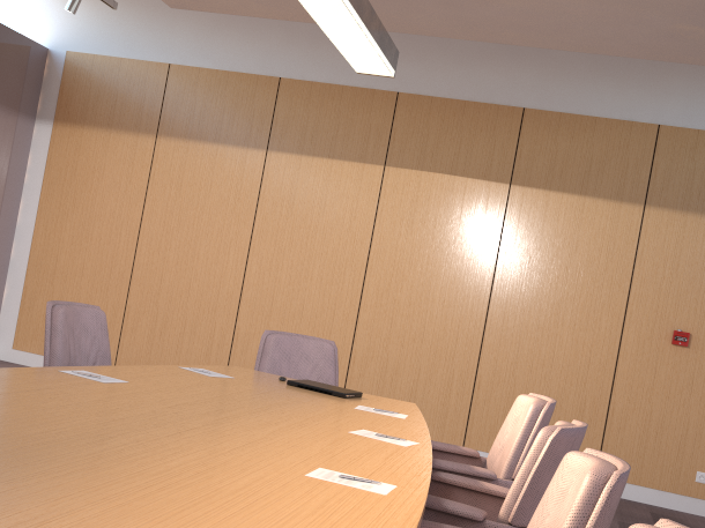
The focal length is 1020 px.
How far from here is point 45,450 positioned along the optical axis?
2499 millimetres

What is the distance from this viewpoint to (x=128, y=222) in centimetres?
944

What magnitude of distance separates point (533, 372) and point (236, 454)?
19.7ft

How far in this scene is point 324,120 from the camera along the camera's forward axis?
359 inches

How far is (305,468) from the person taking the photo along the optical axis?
293 centimetres

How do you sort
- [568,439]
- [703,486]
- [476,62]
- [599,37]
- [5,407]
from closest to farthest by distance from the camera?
[5,407], [568,439], [599,37], [703,486], [476,62]

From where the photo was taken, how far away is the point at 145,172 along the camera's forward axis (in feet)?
31.0

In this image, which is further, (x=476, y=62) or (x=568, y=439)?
(x=476, y=62)

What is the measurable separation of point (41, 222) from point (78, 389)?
21.0ft

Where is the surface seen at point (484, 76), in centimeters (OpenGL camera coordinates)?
(112, 160, -888)

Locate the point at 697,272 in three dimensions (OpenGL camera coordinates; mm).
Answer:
(2751, -65, -8446)

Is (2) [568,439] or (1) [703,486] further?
(1) [703,486]

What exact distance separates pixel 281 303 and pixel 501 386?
2030mm

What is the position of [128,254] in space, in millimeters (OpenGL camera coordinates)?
(-2082, 86, -9420)

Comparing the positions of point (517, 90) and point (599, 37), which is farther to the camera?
point (517, 90)

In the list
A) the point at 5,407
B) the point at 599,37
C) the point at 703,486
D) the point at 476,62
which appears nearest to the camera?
the point at 5,407

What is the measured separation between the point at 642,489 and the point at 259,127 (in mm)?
4462

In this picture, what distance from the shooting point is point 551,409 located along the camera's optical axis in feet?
14.9

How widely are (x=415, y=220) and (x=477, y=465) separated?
4.17 m

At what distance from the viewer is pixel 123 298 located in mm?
9404

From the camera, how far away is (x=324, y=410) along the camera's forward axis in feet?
14.3

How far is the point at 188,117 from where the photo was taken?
369 inches

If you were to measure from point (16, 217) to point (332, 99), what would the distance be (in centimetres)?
326
